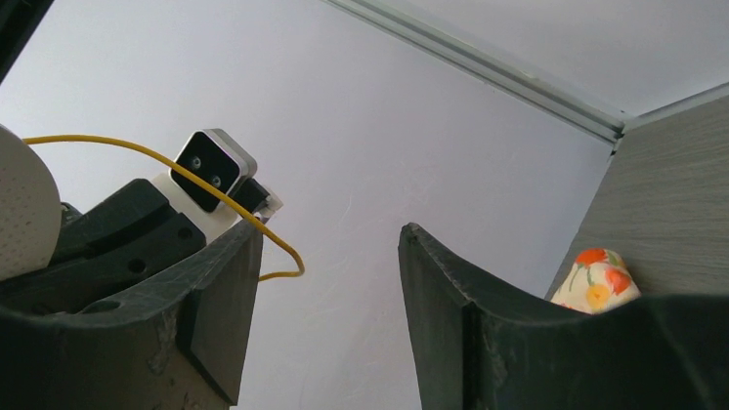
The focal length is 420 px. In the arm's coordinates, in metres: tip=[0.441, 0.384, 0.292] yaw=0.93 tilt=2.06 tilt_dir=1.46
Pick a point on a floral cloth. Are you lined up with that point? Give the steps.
Floral cloth: at (599, 287)
Going straight down, the gripper lands: below the image
Error right in the image ≈ 0.113 m
Error up in the image ≈ 0.265 m
Image right, in the arm's axes = (cos(yaw), sin(yaw)) = (cos(0.93), sin(0.93)) = (0.598, 0.802)
Image up, in the arm's axes = (-sin(yaw), cos(yaw)) = (-0.802, 0.598)
Move = error right × image right + error up × image up = 0.113 × (0.598, 0.802) + 0.265 × (-0.802, 0.598) = (-0.145, 0.249) m
Target = tip + move = (0.441, 0.384) + (-0.145, 0.249) = (0.296, 0.633) m
Distance to move = √((-0.145)² + 0.249²) = 0.288 m
Lined up (within 0.02 m)? 0.288 ≥ 0.02, so no
